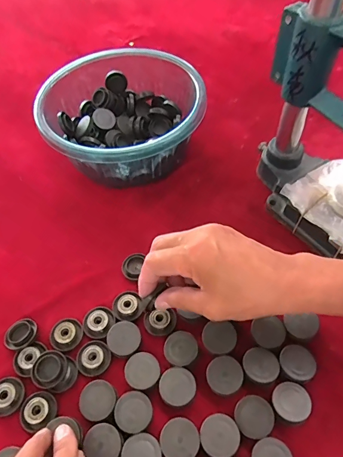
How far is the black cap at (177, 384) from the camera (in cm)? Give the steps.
Opposite edges: (177, 367), (177, 407)
Physical size ~ 3.6 cm
Size in pixels = 407 - 367 = 40 px
Focal length ~ 350 px
Distance = focal length * physical size / size in pixels = 350 * 3.6 / 40 = 31.5 cm
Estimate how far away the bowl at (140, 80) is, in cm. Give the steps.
Opposite edges: (33, 108), (206, 108)
Physical size ~ 23.7 cm
Size in pixels = 206 - 33 = 173 px
Distance = focal length * physical size / size in pixels = 350 * 23.7 / 173 = 47.9 cm
